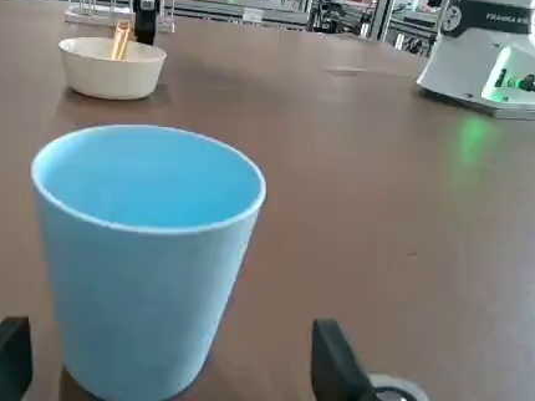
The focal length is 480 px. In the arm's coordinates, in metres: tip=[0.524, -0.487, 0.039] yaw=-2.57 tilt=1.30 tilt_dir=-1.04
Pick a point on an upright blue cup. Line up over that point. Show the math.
Upright blue cup: pixel (147, 259)
Going straight down, the gripper lands at: (174, 327)
Gap right in the image ≈ -0.009 m
Gap up in the image ≈ -0.013 m (as if seen from straight overhead; perspective puts the point's pixel above the landing spot)
Image right, in the arm's axes = (cos(yaw), sin(yaw)) = (cos(-2.57), sin(-2.57)) = (-0.841, -0.541)
Image up, in the arm's axes = (-sin(yaw), cos(yaw)) = (0.541, -0.841)
Move = gap right × image right + gap up × image up = -0.009 × (-0.841, -0.541) + (-0.013) × (0.541, -0.841) = (0.001, 0.016) m
Target = tip + move = (0.524, -0.487) + (0.001, 0.016) = (0.525, -0.471) m
Length of the move = √(0.001² + 0.016²) = 0.016 m
Lined up before moving (within 0.02 m)? 0.016 < 0.02, so yes
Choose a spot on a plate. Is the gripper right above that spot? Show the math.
Plate: pixel (113, 67)
Going straight down, the gripper lands at: (174, 327)
Gap right in the image ≈ -0.085 m
Gap up in the image ≈ 0.372 m
Image right, in the arm's axes = (cos(yaw), sin(yaw)) = (cos(-2.57), sin(-2.57)) = (-0.841, -0.541)
Image up, in the arm's axes = (-sin(yaw), cos(yaw)) = (0.541, -0.841)
Move = gap right × image right + gap up × image up = -0.085 × (-0.841, -0.541) + 0.372 × (0.541, -0.841) = (0.273, -0.267) m
Target = tip + move = (0.524, -0.487) + (0.273, -0.267) = (0.797, -0.754) m
Length of the move = √(0.273² + (-0.267)²) = 0.382 m
Lined up (within 0.02 m)? 0.382 ≥ 0.02, so no
